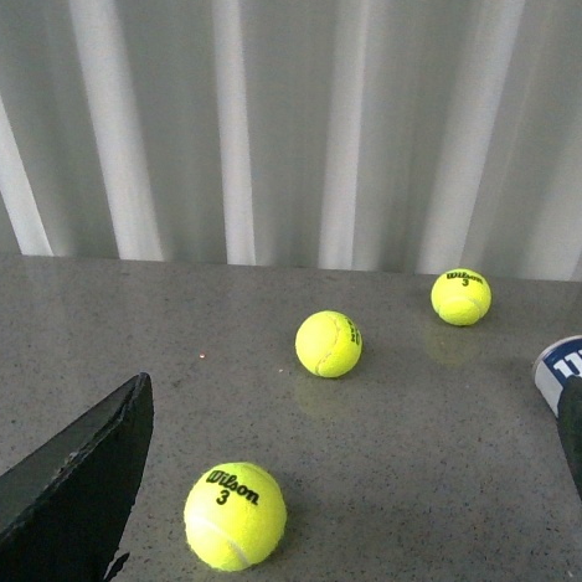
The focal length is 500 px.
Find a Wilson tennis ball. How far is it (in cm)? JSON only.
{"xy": [462, 293], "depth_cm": 57.3}
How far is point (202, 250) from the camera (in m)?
0.737
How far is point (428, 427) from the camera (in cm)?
46.0
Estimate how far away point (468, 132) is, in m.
0.608
